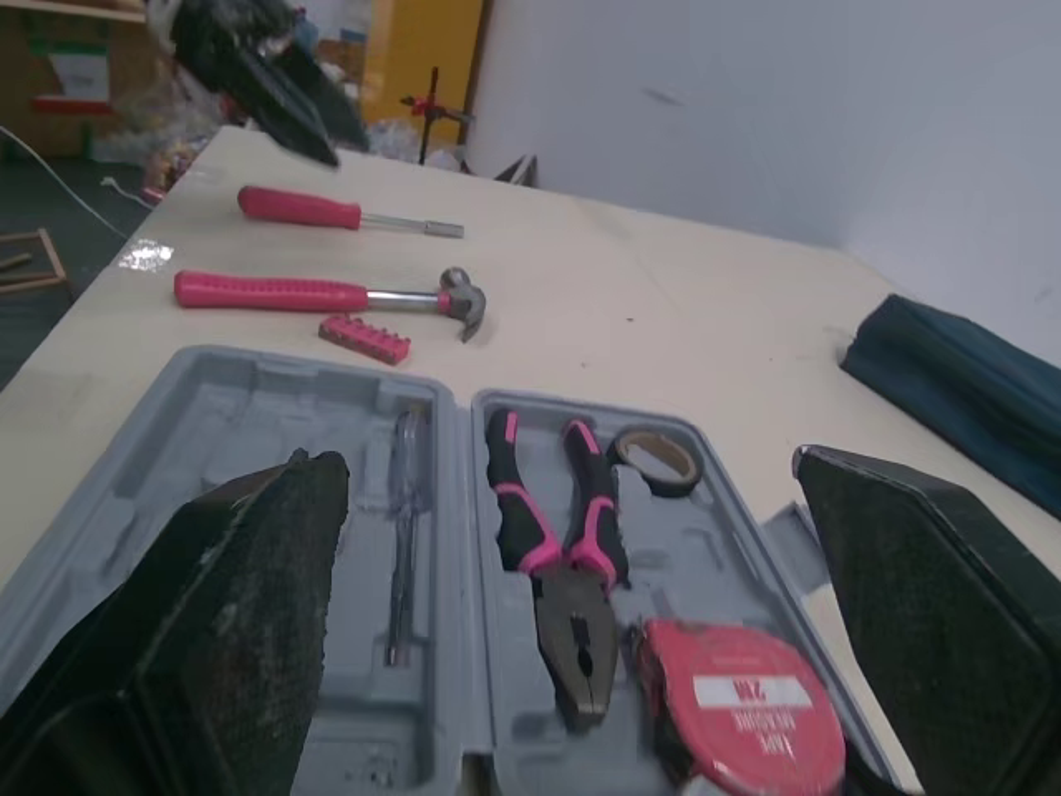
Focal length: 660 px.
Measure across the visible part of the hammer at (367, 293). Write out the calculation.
Real span: about 16.9 cm
Endpoints: (182, 271), (485, 307)
Apparent span = sqrt((485 - 182)^2 + (307 - 271)^2) = 305 px
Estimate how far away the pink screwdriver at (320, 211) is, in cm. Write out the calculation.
Real span: about 17.3 cm
Endpoints: (237, 199), (463, 234)
Apparent span = sqrt((463 - 237)^2 + (234 - 199)^2) = 229 px
Distance = focal length * real span / apparent span = 660 * 17.3 / 229 = 49.9 cm
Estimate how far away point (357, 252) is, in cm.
46.5
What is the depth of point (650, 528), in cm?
26.9
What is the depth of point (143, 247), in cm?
38.9
